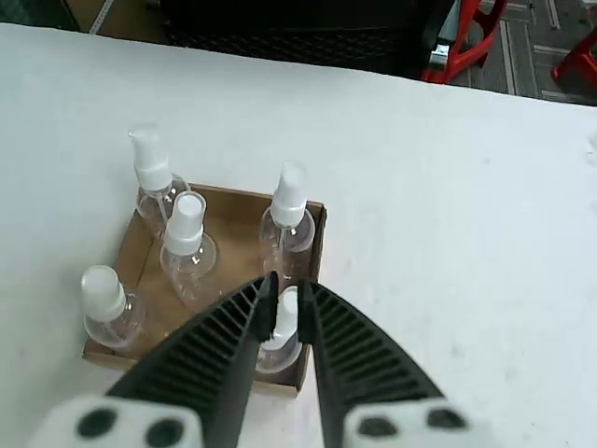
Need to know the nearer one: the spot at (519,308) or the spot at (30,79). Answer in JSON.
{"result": "spot at (519,308)"}
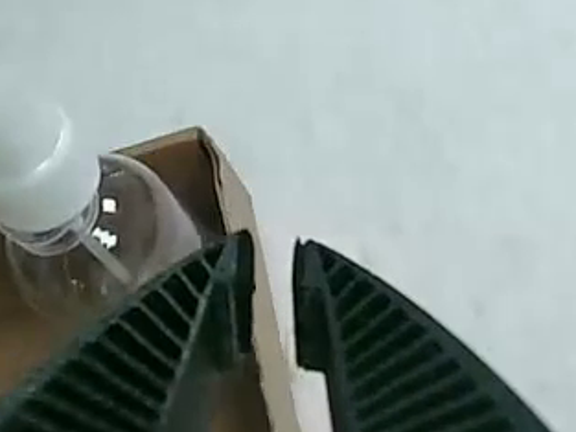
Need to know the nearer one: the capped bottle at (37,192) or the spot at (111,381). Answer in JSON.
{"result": "spot at (111,381)"}
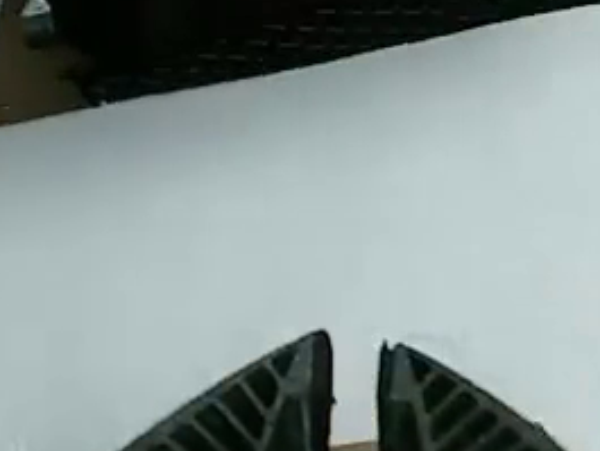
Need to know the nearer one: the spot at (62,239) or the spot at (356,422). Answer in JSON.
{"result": "spot at (356,422)"}
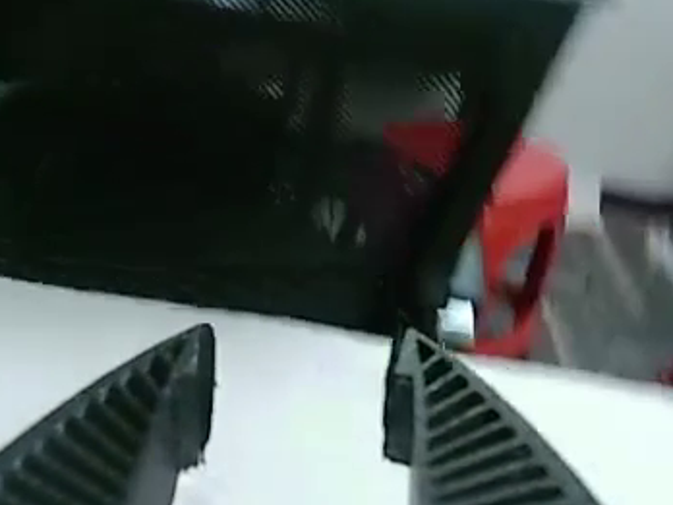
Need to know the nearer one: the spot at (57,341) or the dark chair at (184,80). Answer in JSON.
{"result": "spot at (57,341)"}
